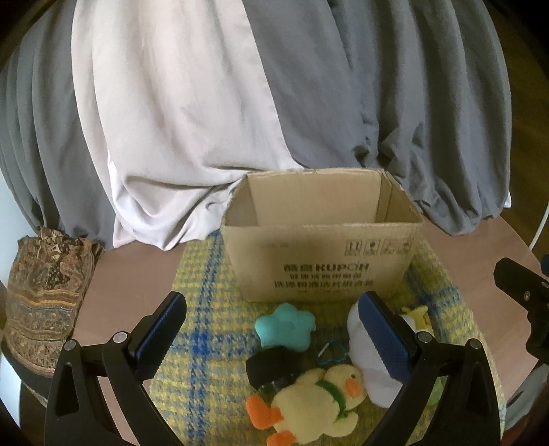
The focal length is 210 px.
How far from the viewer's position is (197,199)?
18.22 inches

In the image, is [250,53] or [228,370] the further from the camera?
[250,53]

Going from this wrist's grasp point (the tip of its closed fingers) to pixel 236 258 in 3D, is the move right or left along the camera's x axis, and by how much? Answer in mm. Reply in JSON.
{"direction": "left", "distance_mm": 42}

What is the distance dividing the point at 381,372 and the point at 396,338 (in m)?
0.148

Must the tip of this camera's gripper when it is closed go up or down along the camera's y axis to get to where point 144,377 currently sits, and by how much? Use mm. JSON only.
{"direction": "down", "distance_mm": 21}

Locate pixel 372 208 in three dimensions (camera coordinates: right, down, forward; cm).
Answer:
(17.6, -4.2, 34.1)

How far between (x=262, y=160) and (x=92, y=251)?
55.8cm

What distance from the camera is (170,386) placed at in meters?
0.213

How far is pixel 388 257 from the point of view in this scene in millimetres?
220

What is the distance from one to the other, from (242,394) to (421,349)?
0.788 feet

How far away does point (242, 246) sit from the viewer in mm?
237

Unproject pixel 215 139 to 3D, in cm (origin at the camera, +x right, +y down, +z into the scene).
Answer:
(-11.5, -19.2, 39.5)

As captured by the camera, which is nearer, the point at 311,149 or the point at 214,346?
the point at 214,346

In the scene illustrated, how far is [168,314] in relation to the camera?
0.084 m

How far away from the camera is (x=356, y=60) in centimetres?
29.8

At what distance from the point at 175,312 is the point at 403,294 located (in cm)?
32.8

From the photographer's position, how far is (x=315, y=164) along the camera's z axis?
0.498 meters

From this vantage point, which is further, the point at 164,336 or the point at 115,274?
the point at 115,274

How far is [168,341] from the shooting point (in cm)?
8.0

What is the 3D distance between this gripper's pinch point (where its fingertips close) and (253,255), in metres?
0.115

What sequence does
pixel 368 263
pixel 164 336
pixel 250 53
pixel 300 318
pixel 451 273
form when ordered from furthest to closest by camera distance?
pixel 250 53 → pixel 451 273 → pixel 300 318 → pixel 368 263 → pixel 164 336

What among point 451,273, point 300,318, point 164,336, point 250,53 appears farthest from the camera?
point 250,53

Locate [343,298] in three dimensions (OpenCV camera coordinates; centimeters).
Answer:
(10.4, 9.7, 28.6)

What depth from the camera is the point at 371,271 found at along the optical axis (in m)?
0.239

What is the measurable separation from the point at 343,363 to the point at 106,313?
0.454m

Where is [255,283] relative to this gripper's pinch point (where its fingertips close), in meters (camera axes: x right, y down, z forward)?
(-0.022, 0.034, 0.150)

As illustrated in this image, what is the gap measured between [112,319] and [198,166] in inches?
15.03
